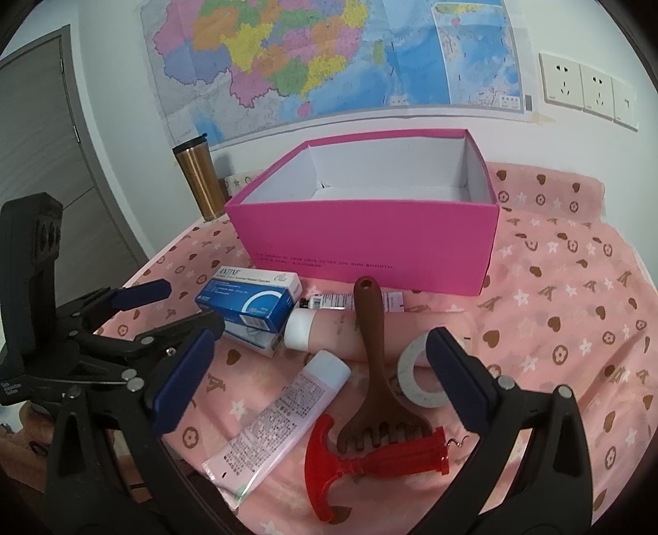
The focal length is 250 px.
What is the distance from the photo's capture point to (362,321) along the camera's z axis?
0.204 metres

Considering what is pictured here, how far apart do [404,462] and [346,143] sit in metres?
0.444

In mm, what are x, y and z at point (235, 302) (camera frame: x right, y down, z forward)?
(-86, 46, 246)

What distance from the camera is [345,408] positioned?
0.592 feet

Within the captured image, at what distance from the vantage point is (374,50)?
307mm

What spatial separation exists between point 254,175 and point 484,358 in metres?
0.569

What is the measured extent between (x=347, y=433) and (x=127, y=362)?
0.508 ft

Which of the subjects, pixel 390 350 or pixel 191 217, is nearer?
pixel 390 350

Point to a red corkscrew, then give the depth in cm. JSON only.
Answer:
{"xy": [362, 461], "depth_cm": 12.8}

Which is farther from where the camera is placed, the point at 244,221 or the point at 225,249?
the point at 225,249

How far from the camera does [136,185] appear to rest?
0.964 m

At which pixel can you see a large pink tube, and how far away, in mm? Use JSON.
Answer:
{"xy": [341, 333], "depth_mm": 210}

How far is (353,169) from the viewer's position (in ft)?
1.457

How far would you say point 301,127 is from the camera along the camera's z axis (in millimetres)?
471

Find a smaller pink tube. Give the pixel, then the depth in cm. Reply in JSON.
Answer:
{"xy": [284, 416], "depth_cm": 16.5}

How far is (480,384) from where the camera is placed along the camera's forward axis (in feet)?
0.213

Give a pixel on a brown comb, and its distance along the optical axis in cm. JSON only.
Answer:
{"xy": [372, 362], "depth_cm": 18.1}

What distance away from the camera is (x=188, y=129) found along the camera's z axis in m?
0.599

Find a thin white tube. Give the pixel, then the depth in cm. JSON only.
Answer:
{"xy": [333, 301], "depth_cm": 24.4}

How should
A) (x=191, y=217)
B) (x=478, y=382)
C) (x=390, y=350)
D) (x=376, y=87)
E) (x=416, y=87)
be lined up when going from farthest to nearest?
(x=191, y=217)
(x=376, y=87)
(x=416, y=87)
(x=390, y=350)
(x=478, y=382)

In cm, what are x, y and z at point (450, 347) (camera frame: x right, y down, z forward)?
(5.5, 3.7, 9.1)

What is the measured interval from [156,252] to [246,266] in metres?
1.328
